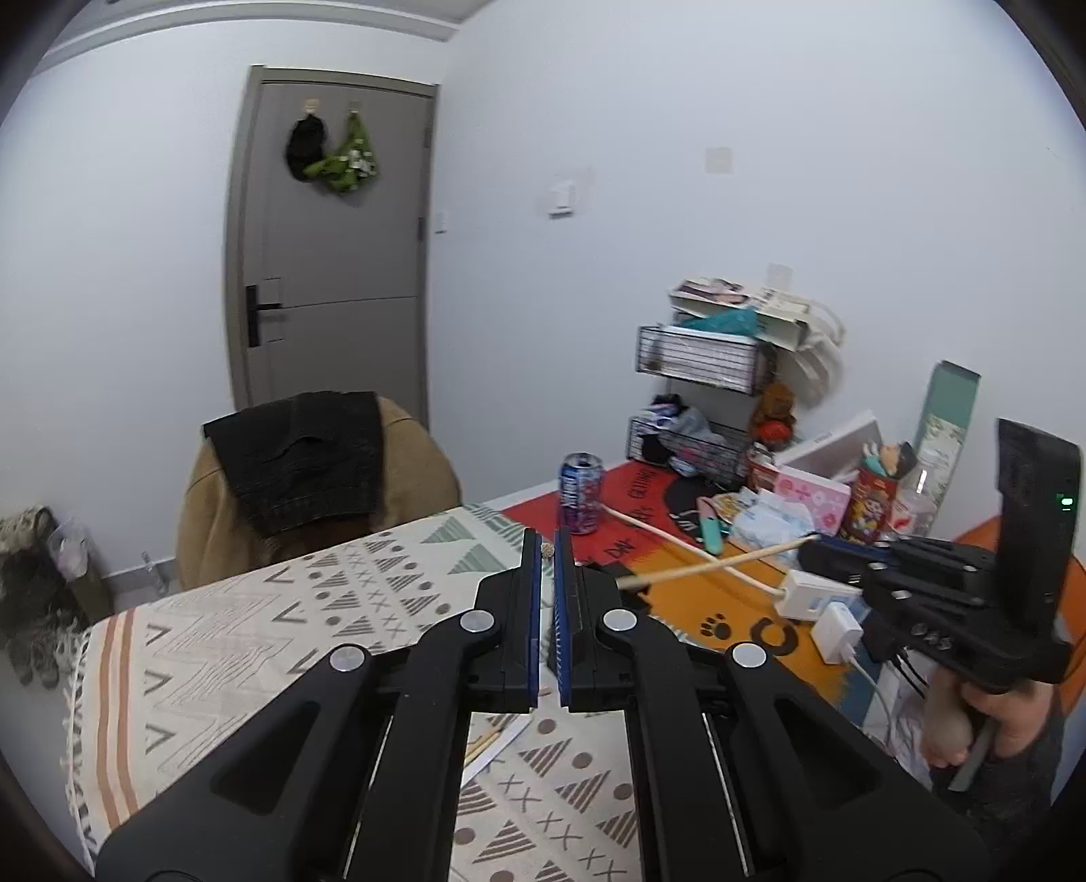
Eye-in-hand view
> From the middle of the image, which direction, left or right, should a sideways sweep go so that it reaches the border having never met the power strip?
left
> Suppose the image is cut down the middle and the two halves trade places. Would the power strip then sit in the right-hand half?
no
